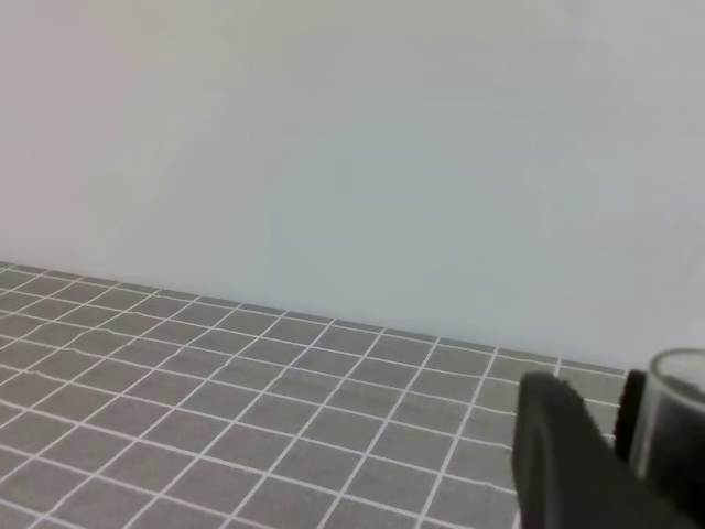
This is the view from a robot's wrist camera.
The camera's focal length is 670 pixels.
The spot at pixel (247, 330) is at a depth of 561 millimeters.
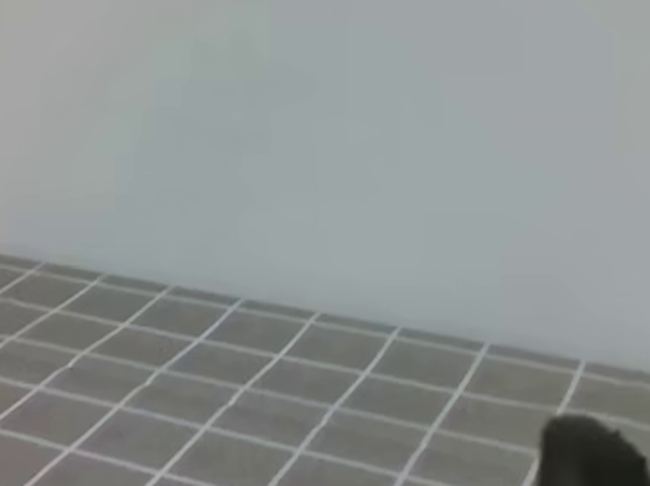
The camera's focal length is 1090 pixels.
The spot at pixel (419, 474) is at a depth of 448 millimeters.
